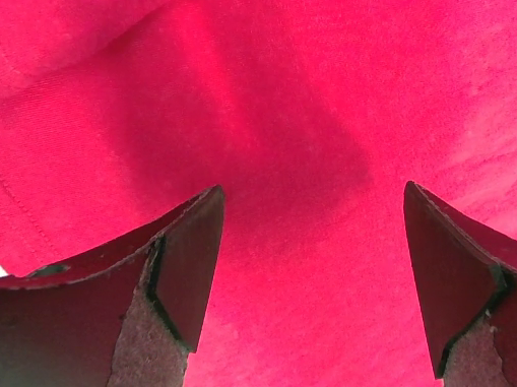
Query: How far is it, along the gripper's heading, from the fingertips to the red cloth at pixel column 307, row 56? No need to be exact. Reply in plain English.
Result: Around 0.03m to go.
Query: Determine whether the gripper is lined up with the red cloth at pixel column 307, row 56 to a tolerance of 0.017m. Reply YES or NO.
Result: NO.
